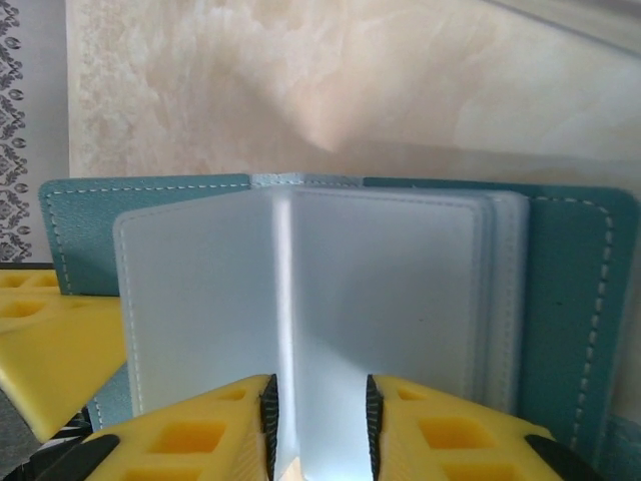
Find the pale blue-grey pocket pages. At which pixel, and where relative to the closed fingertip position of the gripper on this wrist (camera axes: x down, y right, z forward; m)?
[391,290], offset (-0.025, 0.015, -0.005)

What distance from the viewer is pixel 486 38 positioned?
0.085 m

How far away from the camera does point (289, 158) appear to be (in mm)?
141

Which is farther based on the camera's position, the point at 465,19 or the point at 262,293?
the point at 262,293

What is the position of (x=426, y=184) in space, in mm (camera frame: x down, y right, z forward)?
(-15, 26, 98)

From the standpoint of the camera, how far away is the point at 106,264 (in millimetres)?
115

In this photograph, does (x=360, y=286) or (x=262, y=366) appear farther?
(x=262, y=366)

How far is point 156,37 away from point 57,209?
167 millimetres

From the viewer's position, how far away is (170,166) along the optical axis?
228 mm

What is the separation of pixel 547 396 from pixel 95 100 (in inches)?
15.85

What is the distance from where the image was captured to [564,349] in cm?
7.5

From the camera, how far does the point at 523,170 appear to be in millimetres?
82

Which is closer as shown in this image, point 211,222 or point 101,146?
point 211,222

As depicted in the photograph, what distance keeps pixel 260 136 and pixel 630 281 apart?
0.126 metres

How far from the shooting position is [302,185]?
10.7 cm

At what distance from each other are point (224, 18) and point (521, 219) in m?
0.156

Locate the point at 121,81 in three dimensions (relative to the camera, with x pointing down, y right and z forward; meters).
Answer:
(-0.120, -0.147, 0.288)

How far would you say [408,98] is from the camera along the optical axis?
4.01 inches
